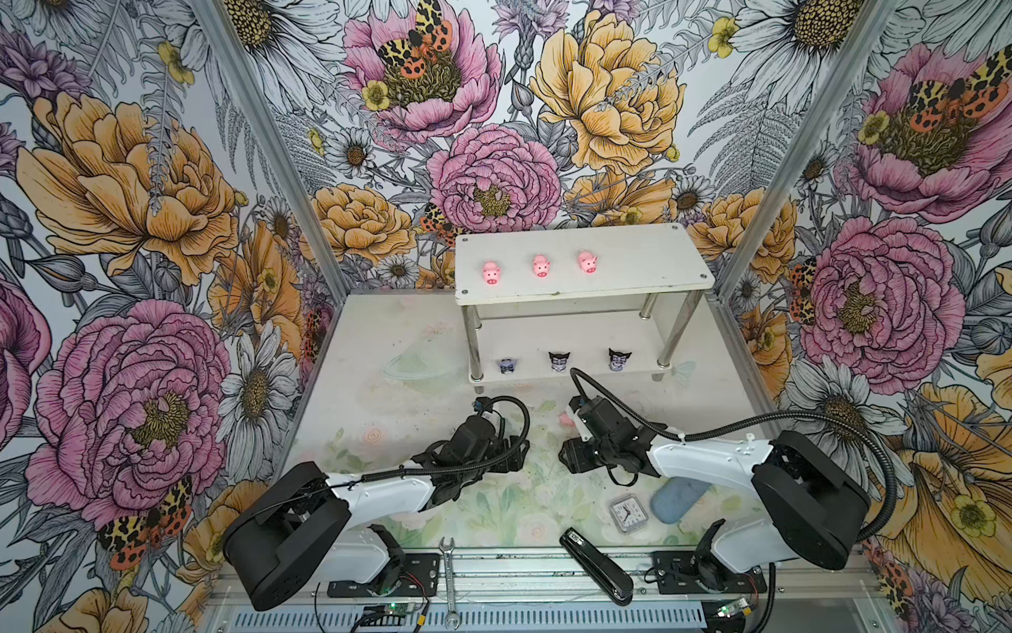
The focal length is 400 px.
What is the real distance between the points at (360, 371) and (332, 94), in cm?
63.4
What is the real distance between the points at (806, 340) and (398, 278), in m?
1.10
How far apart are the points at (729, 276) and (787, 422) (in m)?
0.45
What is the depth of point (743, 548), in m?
0.59
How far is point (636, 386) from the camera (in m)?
1.02
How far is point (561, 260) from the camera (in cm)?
80.1
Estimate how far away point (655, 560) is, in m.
0.77
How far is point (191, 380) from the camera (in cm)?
68.7
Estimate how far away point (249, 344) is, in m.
0.84
